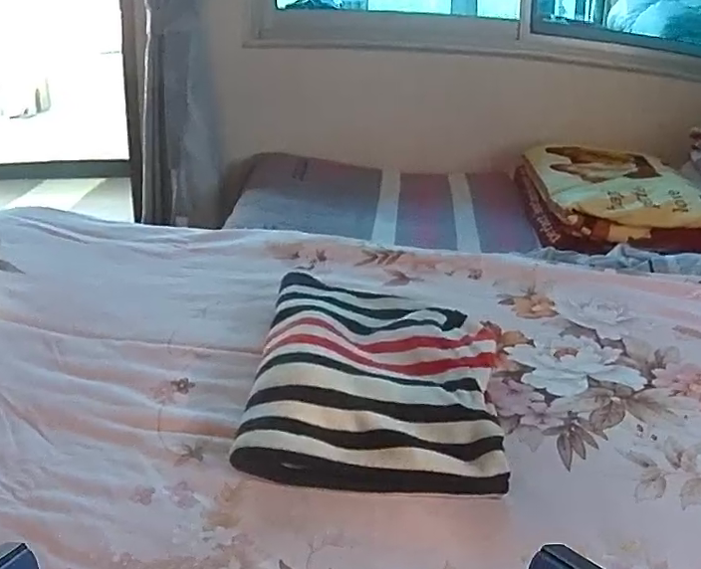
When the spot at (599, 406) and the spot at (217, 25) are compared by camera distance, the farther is the spot at (217, 25).
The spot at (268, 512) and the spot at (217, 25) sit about 203.5 cm from each other.
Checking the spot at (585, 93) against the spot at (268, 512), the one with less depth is the spot at (268, 512).
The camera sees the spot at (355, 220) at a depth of 189.5 cm.
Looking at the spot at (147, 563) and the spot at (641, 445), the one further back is the spot at (641, 445).
